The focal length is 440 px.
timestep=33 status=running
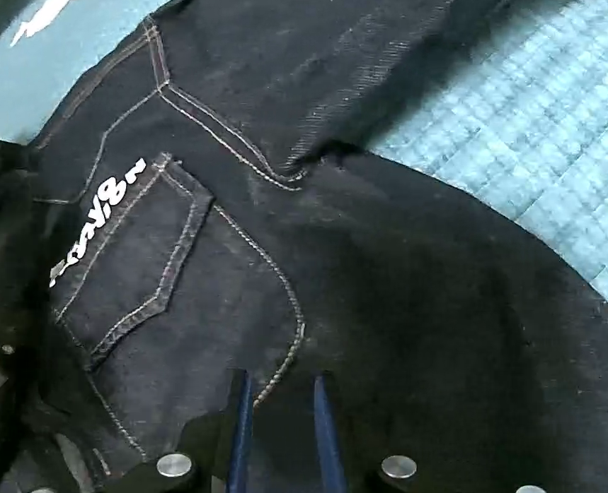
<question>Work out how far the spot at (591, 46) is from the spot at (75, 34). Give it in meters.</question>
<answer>0.484 m</answer>
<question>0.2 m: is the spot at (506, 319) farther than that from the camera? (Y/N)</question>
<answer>N</answer>
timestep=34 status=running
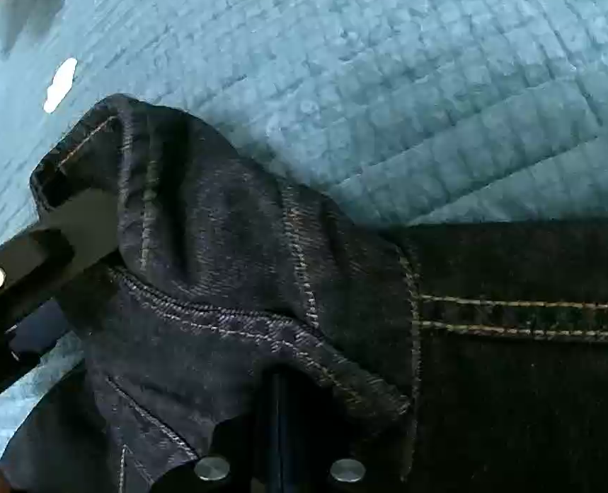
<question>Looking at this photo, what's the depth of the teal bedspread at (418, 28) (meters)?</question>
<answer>0.128 m</answer>
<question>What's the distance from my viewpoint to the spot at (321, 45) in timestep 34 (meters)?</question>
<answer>0.147 m</answer>
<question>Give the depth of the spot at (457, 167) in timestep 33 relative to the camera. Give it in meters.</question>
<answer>0.196 m</answer>
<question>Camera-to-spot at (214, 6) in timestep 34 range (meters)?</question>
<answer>0.182 m</answer>
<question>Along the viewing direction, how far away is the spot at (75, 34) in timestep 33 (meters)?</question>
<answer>0.402 m</answer>
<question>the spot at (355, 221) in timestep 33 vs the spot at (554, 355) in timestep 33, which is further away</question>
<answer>the spot at (355, 221) in timestep 33</answer>
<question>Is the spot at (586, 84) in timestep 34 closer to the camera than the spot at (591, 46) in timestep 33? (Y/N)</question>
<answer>Y</answer>
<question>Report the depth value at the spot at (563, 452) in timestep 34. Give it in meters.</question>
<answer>0.089 m</answer>
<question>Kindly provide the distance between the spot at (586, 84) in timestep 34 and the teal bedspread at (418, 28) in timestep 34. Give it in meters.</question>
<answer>0.057 m</answer>
